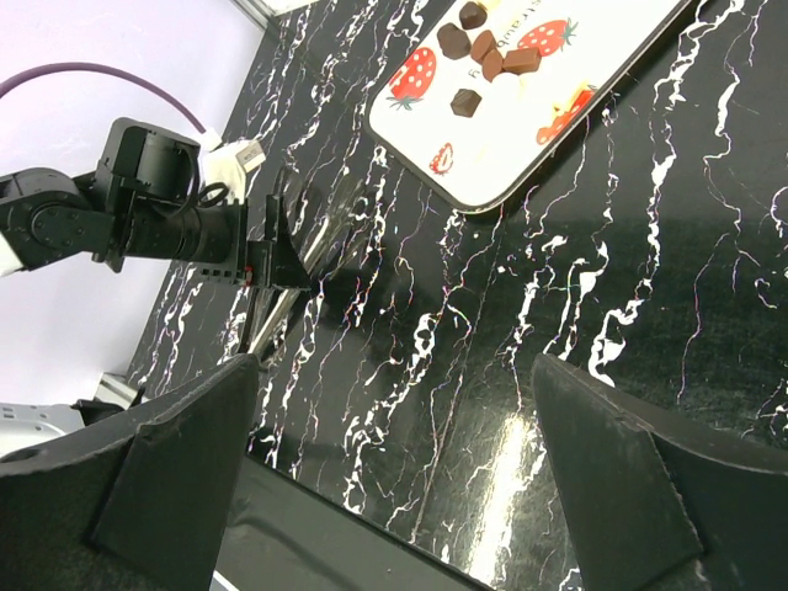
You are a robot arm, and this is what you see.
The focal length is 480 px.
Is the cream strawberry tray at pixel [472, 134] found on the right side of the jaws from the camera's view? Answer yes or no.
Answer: yes
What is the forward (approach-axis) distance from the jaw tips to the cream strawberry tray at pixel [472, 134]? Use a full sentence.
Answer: Only counting the approach direction, the cream strawberry tray at pixel [472, 134] is forward of the fingertip plane by 38.9 cm.
